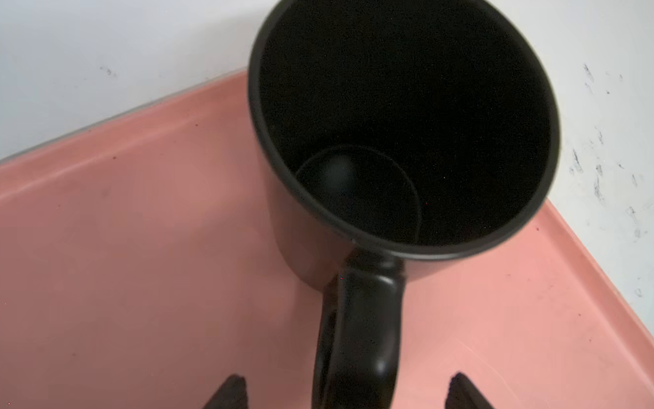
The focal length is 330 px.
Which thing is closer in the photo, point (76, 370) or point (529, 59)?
point (529, 59)

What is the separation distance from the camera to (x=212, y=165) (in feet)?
0.570

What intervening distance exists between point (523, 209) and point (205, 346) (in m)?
0.133

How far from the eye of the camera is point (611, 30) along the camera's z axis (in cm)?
24.0

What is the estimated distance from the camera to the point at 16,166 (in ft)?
0.512

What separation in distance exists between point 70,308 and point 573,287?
0.240 m

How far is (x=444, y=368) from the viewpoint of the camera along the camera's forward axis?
5.92 inches

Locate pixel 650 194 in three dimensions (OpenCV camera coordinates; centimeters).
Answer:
(20.2, -0.6, 19.5)

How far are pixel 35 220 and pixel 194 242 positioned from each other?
0.071 meters

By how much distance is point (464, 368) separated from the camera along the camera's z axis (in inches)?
5.94

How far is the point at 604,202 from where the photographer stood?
0.625ft

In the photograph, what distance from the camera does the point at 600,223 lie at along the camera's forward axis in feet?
0.609

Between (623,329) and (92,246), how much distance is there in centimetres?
25.8

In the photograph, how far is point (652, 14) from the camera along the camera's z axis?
9.89 inches

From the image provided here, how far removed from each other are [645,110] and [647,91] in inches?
0.67

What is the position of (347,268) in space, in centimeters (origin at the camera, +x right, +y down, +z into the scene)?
(0.6, 1.5, 8.4)

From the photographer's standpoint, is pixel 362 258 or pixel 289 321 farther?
pixel 289 321

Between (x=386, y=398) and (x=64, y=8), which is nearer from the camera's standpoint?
(x=386, y=398)

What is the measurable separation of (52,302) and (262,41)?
5.59 inches

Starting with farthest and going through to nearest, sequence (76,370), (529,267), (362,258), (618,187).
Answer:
1. (618,187)
2. (529,267)
3. (76,370)
4. (362,258)

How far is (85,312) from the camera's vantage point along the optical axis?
0.484ft

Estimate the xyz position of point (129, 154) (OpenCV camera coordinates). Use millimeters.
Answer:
(-99, -24, 172)

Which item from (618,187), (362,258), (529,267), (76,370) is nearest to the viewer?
(362,258)
